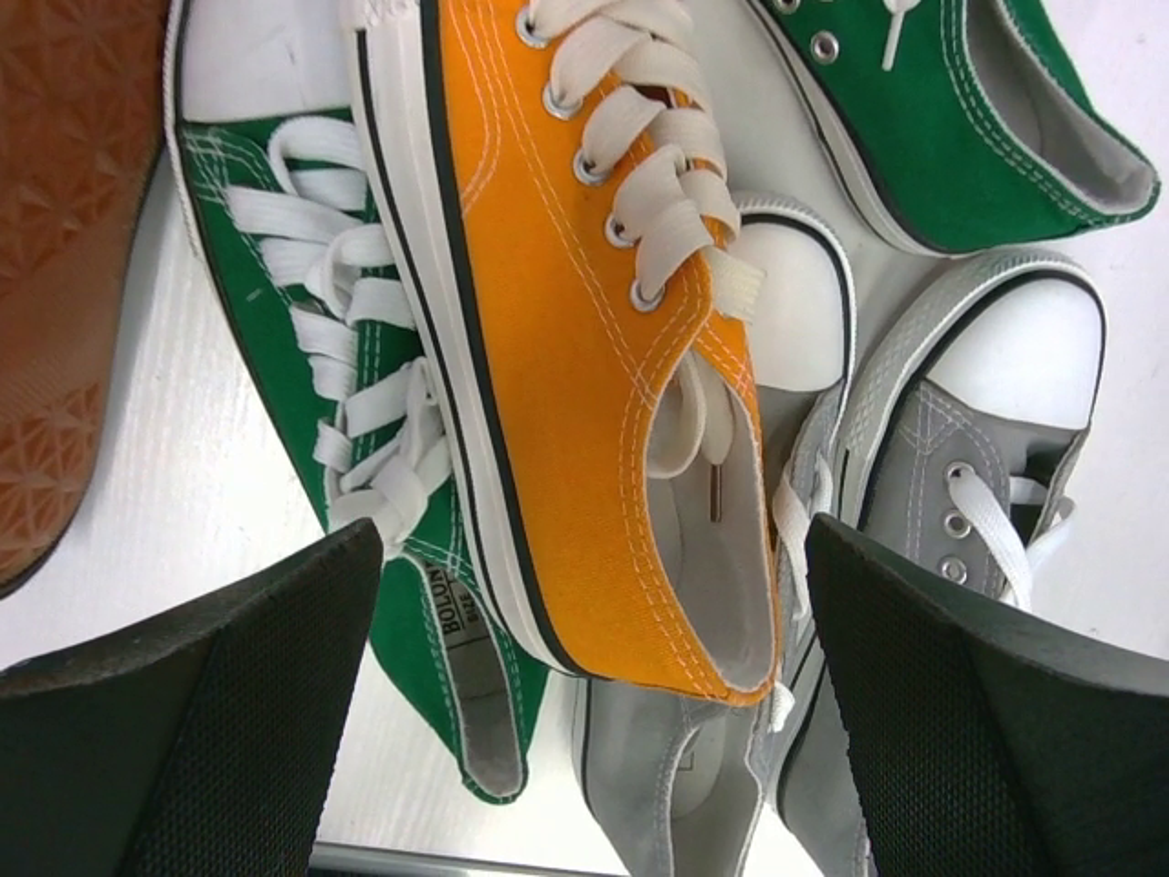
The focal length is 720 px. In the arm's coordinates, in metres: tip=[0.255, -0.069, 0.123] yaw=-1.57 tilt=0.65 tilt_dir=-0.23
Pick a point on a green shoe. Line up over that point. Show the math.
Green shoe: pixel (265, 147)
Where the gripper would land: (571, 495)
Offset right in the image ≈ -0.072 m
Offset up in the image ≈ 0.084 m
Image right, in the arm's axes = (cos(yaw), sin(yaw)) = (cos(-1.57), sin(-1.57)) = (0.001, -1.000)
Image up, in the arm's axes = (-sin(yaw), cos(yaw)) = (1.000, 0.001)
Move = offset right × image right + offset up × image up = -0.072 × (0.001, -1.000) + 0.084 × (1.000, 0.001) = (0.084, 0.072) m
Target = tip + move = (0.255, -0.069) + (0.084, 0.072) = (0.339, 0.003) m
Distance to move = √(0.084² + 0.072²) = 0.111 m
Lined up before the move (within 0.02 m)? 0.111 ≥ 0.02, so no
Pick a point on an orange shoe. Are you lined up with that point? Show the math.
Orange shoe: pixel (545, 150)
Where the gripper would land: (571, 495)
Offset right in the image ≈ -0.003 m
Offset up in the image ≈ 0.079 m
Image right, in the arm's axes = (cos(yaw), sin(yaw)) = (cos(-1.57), sin(-1.57)) = (0.001, -1.000)
Image up, in the arm's axes = (-sin(yaw), cos(yaw)) = (1.000, 0.001)
Move = offset right × image right + offset up × image up = -0.003 × (0.001, -1.000) + 0.079 × (1.000, 0.001) = (0.079, 0.003) m
Target = tip + move = (0.255, -0.069) + (0.079, 0.003) = (0.334, -0.066) m
Distance to move = √(0.079² + 0.003²) = 0.079 m
Lined up (within 0.02 m)? 0.079 ≥ 0.02, so no
